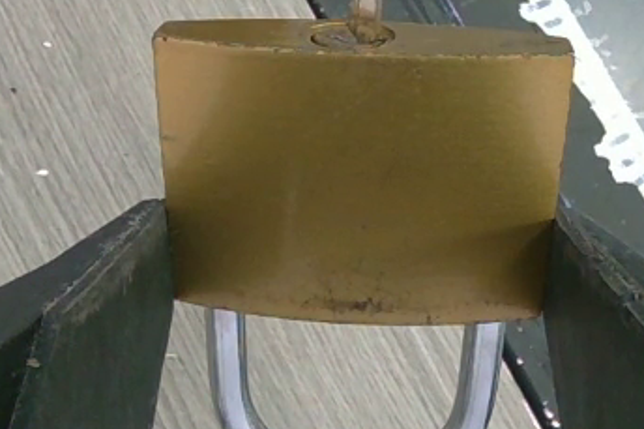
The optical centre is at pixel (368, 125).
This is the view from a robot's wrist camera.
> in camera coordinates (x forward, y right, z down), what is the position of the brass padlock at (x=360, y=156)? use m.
(0.127, -0.001, 0.005)
